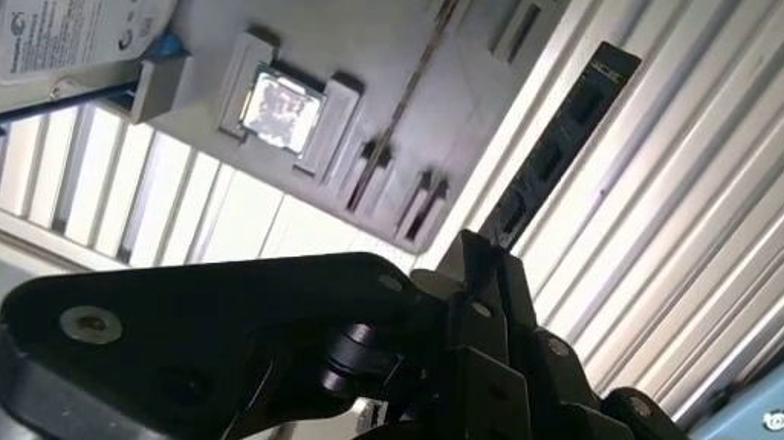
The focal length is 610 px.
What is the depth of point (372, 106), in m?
0.32
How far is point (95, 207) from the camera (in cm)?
35.9
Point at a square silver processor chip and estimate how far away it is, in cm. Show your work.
Pixel: (281, 110)
Endpoints: (249, 97), (313, 126)
Apparent size = √((313 - 249)² + (126 - 97)²) = 70 px
Actual size ≈ 3.5 cm
Distance = focal length · actual size / apparent size = 610 · 3.5 / 70 = 30.5 cm
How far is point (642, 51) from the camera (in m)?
0.31
